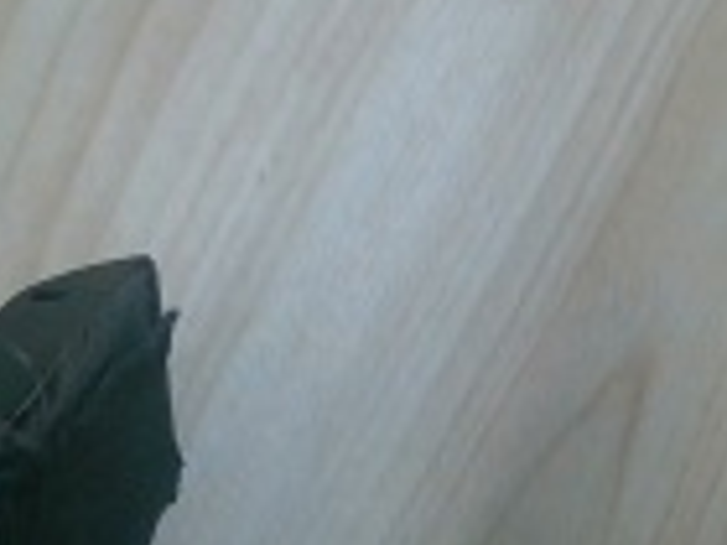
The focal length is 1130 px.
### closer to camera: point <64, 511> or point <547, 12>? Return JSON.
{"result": "point <64, 511>"}

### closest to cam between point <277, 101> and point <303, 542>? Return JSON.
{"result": "point <303, 542>"}

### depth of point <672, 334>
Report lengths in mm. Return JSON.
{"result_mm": 137}

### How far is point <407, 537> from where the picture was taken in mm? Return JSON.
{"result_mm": 135}

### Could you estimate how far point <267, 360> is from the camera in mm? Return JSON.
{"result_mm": 150}

